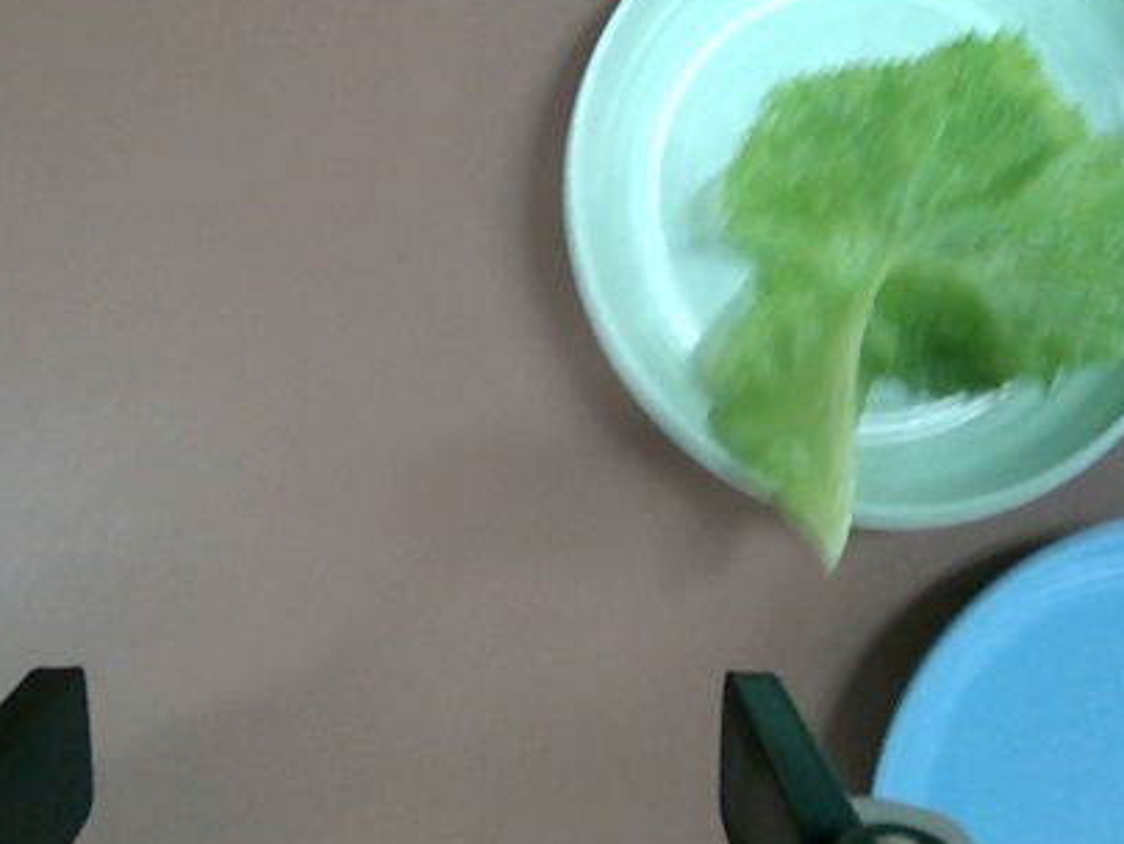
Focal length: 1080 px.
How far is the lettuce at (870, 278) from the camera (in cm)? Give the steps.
True size: about 14.8 cm
Opposite edges: (709, 396), (1084, 124)
Apparent size = sqrt((1084 - 709)^2 + (396 - 124)^2) = 463 px
Depth = focal length * true size / apparent size = 1080 * 14.8 / 463 = 34.5 cm
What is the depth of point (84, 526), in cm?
32.9
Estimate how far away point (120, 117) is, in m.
0.335
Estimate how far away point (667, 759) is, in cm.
33.3
